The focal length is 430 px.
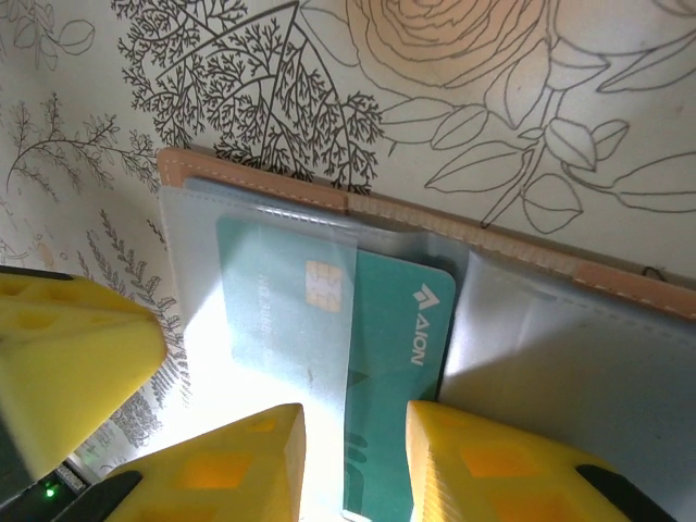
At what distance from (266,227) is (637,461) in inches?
3.28

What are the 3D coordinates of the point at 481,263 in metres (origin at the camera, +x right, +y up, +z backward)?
(0.022, -0.001, -0.073)

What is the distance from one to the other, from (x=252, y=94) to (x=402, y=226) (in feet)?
0.148

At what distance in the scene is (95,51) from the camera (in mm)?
119

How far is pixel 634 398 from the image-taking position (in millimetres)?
67

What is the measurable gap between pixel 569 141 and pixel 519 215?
14 mm

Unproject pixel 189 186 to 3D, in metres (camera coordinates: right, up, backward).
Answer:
(-0.042, 0.019, -0.110)

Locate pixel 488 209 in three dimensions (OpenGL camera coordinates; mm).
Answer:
(24, 9, -74)

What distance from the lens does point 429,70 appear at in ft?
0.233

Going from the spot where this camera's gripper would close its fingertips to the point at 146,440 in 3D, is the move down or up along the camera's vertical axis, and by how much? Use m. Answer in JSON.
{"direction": "down", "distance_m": 0.059}

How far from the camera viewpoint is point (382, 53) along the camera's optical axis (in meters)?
0.074

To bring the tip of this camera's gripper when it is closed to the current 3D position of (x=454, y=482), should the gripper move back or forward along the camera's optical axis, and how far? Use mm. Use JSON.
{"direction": "back", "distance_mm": 33}

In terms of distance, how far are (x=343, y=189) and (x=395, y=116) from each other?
0.019m

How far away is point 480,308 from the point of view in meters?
0.076

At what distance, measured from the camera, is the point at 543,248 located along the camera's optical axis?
7.1cm

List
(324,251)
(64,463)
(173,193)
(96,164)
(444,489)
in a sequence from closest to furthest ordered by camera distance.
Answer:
(444,489)
(324,251)
(173,193)
(96,164)
(64,463)

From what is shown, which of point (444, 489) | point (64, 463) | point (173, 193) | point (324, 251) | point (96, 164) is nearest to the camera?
point (444, 489)

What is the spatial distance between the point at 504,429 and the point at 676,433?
26 mm

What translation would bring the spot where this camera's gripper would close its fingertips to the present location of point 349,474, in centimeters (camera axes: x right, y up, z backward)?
(-0.2, -2.2, -2.1)

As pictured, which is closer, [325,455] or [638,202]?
[638,202]

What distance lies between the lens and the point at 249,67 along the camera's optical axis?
0.299 feet

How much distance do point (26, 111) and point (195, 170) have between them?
0.096 meters

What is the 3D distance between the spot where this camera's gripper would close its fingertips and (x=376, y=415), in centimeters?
0.8

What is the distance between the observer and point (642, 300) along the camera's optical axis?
64 millimetres

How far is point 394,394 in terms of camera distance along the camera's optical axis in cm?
9.5

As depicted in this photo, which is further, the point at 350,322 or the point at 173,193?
the point at 173,193
